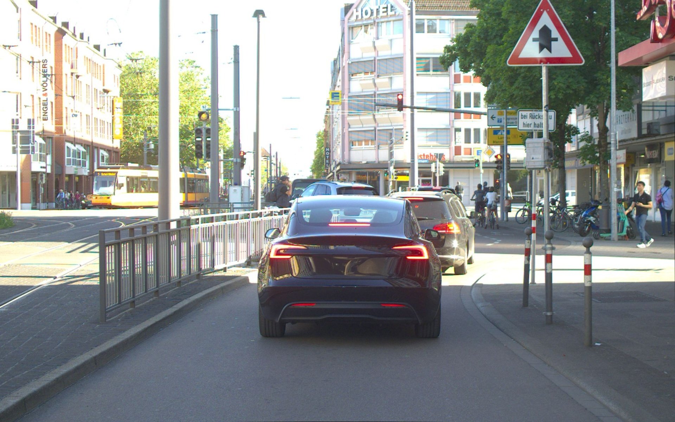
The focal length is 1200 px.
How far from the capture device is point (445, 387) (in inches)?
366

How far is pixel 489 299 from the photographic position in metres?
16.3

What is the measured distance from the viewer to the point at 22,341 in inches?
444

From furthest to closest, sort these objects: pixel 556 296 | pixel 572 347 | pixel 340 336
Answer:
pixel 556 296
pixel 340 336
pixel 572 347

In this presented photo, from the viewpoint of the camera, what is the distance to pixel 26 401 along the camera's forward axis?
8.02m

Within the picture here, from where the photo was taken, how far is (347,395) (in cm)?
893

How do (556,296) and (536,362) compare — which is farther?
(556,296)

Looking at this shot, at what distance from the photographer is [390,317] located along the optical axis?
11280 mm

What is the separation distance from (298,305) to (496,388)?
2.68 m

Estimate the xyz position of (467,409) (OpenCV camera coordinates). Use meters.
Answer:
(0.92, 1.40, 8.35)

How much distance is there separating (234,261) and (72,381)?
1040cm

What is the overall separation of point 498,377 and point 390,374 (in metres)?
0.91

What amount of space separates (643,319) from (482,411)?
17.4ft

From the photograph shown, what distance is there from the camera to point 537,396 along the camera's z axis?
8.90m

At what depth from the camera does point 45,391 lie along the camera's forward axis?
332 inches

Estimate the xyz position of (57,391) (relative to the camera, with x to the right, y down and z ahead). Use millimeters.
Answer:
(-1992, 1312, 8622)

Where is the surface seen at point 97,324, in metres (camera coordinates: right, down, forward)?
(-2.46, 1.20, 12.43)

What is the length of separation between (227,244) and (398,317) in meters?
8.08

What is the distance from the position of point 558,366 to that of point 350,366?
1.78 meters

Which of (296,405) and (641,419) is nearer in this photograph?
(641,419)

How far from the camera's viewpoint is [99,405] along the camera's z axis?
8454mm

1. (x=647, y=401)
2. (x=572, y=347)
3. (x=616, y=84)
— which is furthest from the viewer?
(x=616, y=84)

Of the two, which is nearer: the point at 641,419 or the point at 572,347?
the point at 641,419
